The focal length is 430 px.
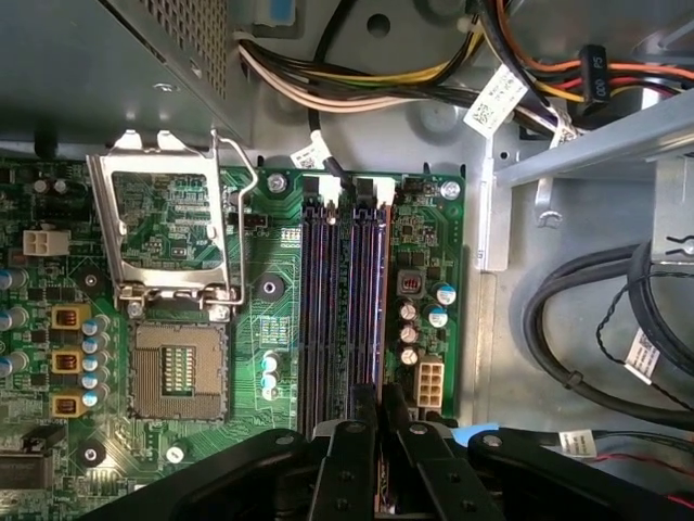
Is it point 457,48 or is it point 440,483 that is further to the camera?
point 457,48

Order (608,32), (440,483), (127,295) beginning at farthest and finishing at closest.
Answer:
(127,295), (608,32), (440,483)

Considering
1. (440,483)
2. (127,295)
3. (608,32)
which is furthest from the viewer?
(127,295)

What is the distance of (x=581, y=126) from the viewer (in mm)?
163

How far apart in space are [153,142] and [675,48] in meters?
0.20

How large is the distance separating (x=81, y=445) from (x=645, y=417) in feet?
0.78

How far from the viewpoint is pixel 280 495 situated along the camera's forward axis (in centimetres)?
9.7

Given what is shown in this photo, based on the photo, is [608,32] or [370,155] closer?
[608,32]

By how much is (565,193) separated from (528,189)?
0.70 inches

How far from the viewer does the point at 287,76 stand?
0.17 meters

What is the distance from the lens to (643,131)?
0.306 ft

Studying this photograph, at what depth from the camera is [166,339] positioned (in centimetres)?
17.9

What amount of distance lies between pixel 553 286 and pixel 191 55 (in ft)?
0.55

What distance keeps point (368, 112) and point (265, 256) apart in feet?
0.25

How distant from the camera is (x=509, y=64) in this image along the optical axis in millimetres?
140

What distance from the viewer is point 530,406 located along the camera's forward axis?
20.3 cm

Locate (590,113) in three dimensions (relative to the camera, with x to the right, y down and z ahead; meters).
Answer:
(0.090, -0.056, 0.158)

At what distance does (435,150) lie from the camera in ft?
0.62

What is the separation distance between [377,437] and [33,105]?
0.482 ft

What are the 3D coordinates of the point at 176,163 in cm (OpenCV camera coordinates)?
(-6.2, -3.7, 15.4)

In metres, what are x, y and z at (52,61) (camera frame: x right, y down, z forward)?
(-0.067, -0.046, 0.096)

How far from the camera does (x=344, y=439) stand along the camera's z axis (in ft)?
0.36
